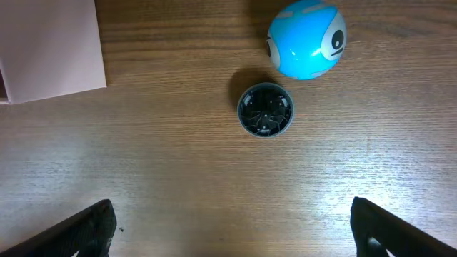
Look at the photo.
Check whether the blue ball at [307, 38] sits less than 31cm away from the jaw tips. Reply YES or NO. YES
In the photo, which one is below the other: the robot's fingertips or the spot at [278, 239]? The spot at [278, 239] appears below the robot's fingertips in the photo.
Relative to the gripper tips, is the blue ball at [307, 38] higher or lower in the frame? The blue ball at [307, 38] is higher in the frame.
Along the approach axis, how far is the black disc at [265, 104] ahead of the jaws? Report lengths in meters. 0.129m more.
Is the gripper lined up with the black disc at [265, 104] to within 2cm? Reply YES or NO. NO
